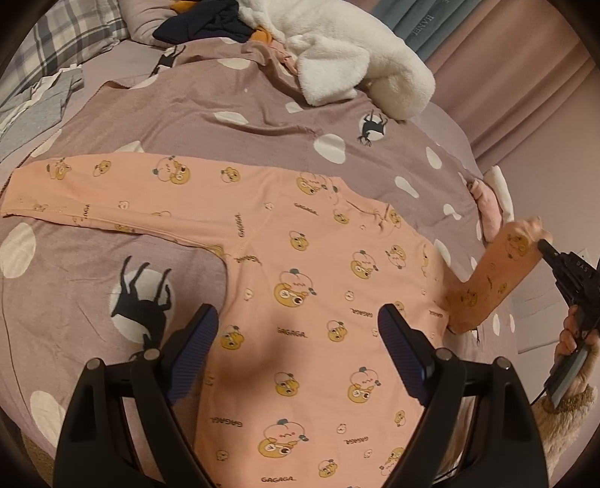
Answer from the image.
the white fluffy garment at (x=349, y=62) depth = 371 millimetres.
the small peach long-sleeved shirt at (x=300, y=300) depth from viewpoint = 242 millimetres.
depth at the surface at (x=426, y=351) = 73 millimetres.
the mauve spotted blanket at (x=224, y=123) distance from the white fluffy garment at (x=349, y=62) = 302 millimetres.
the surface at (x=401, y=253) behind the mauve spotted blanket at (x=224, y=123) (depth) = 50 millimetres.
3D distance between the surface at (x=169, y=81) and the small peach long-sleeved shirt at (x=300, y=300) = 401 millimetres.
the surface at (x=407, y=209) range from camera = 428 millimetres.
